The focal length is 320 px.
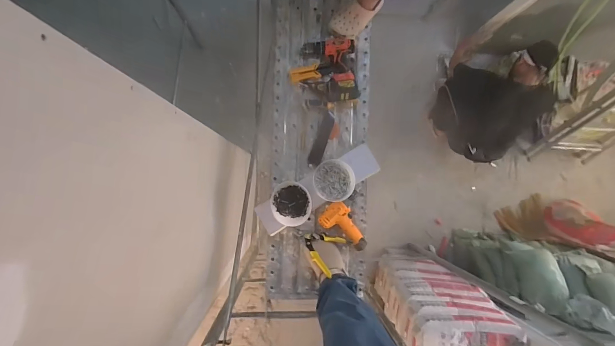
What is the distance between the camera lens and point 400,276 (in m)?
2.03

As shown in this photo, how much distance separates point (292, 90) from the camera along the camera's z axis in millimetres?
1228

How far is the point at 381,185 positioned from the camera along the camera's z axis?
2.59m

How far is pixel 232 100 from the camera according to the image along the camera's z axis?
7.923 ft

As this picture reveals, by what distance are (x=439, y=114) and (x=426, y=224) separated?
2.831 feet

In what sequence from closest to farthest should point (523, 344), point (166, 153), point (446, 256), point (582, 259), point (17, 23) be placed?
point (17, 23), point (166, 153), point (523, 344), point (582, 259), point (446, 256)

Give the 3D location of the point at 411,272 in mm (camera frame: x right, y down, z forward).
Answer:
(688, 658, 2103)

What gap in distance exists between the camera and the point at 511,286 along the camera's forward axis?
1980 mm

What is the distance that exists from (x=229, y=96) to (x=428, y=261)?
6.125 ft

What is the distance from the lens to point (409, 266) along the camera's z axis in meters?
2.15

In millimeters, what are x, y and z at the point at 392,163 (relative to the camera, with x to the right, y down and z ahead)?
(688, -75, 2573)

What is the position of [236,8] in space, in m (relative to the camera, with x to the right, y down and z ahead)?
(-0.510, -1.192, 2.299)

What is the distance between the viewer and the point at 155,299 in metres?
0.70

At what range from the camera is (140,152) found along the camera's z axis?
1.938ft

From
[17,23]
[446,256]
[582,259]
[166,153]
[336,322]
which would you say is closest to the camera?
[17,23]

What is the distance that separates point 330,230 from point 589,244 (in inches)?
80.62

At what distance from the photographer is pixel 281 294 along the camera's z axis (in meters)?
1.22

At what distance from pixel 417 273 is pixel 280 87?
1552 mm

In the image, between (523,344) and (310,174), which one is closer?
(310,174)

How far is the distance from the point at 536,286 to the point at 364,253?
43.98 inches

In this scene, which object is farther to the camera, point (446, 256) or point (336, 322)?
point (446, 256)

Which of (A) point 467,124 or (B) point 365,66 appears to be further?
(A) point 467,124

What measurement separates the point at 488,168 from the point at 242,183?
2.06 metres
